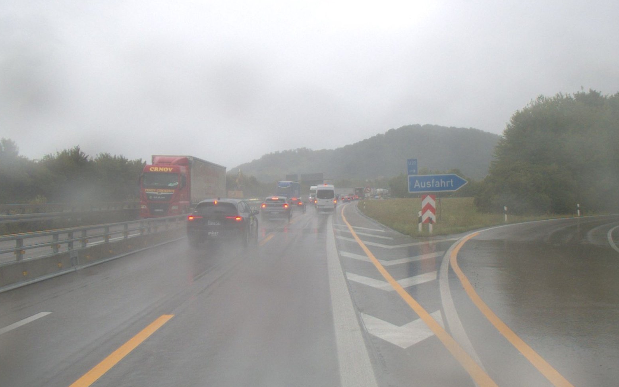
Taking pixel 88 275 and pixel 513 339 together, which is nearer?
pixel 513 339

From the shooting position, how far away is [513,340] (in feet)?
22.7

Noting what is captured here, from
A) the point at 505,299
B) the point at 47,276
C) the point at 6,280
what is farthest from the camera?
the point at 505,299

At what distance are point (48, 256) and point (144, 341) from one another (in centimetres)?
660

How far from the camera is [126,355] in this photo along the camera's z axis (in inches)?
246

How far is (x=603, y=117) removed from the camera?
6885 centimetres

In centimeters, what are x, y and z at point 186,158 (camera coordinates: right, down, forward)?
(-820, -220, 4301)

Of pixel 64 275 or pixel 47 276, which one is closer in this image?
pixel 47 276

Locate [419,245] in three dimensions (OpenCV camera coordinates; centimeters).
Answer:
(490, 221, 2842)

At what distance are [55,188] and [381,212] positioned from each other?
18.0 meters

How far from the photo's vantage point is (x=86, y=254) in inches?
554

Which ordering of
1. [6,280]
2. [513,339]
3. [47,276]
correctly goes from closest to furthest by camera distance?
1. [513,339]
2. [6,280]
3. [47,276]

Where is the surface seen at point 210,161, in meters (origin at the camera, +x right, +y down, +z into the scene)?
(-2.73, -0.84, 17.83)

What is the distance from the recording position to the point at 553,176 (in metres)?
59.8

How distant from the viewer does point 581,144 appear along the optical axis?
6280 cm

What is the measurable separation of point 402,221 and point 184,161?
18401 millimetres

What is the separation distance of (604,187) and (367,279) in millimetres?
42832

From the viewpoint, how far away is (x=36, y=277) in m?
11.4

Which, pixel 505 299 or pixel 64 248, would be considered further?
pixel 505 299

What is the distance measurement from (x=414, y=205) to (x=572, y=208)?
37.0m

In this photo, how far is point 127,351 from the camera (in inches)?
250

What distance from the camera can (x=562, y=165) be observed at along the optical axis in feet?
210

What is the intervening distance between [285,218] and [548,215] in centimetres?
2101
